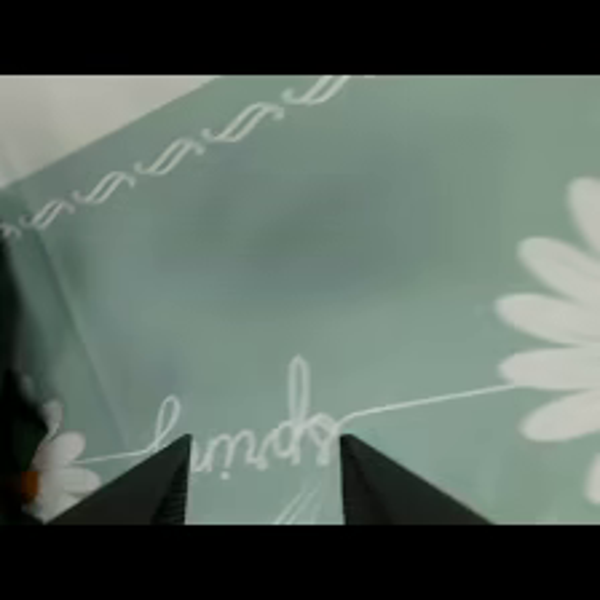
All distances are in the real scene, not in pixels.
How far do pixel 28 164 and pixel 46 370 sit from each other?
0.098 meters

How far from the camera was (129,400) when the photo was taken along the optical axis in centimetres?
28.7

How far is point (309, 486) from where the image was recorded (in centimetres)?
25.9

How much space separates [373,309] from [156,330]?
98 millimetres

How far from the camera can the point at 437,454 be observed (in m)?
0.231

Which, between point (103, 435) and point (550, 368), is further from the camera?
point (103, 435)

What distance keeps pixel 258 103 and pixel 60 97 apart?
92 mm

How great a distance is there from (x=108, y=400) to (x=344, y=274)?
13.3cm

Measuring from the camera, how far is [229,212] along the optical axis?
9.57 inches

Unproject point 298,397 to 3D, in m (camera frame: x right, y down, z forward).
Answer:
(0.016, 0.026, 0.250)

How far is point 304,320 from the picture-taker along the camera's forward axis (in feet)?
0.790

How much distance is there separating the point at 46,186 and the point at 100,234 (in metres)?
0.034

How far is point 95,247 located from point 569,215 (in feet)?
0.618

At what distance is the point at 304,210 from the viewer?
0.230 metres

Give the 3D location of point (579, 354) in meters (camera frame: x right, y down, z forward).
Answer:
(0.106, 0.007, 0.204)

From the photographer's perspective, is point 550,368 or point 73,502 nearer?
point 550,368

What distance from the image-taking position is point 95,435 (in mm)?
302

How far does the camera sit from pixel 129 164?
25.6 cm

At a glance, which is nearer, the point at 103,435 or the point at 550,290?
the point at 550,290

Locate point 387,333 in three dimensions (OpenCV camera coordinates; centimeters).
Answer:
(4.7, 0.0, 22.9)

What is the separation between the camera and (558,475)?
0.215 meters
